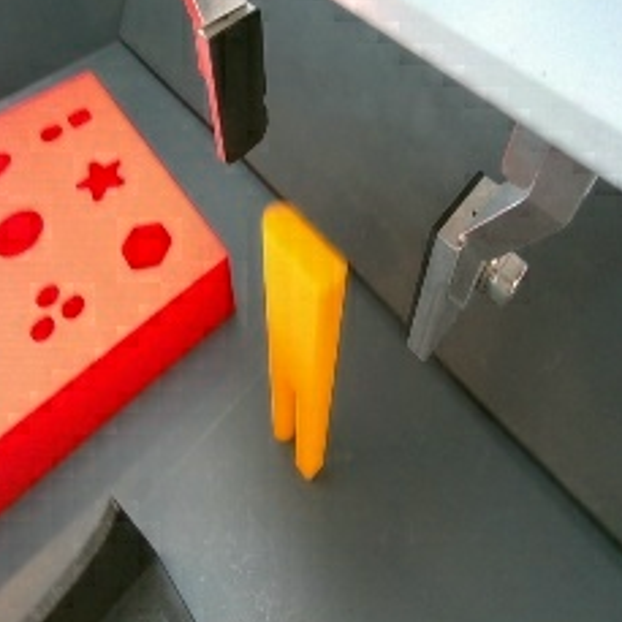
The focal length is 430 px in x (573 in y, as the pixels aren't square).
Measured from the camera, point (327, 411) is 22.7 centimetres away.
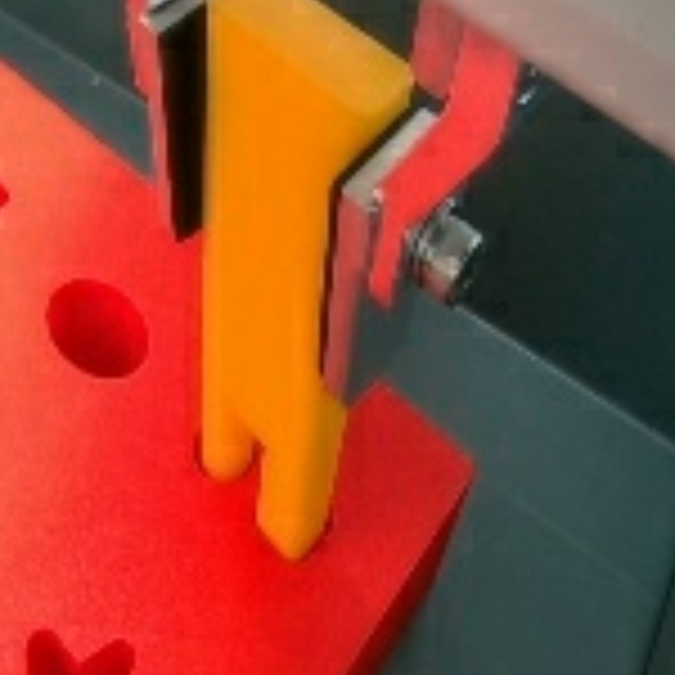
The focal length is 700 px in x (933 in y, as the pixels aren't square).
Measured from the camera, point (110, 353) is 23.4 centimetres away.
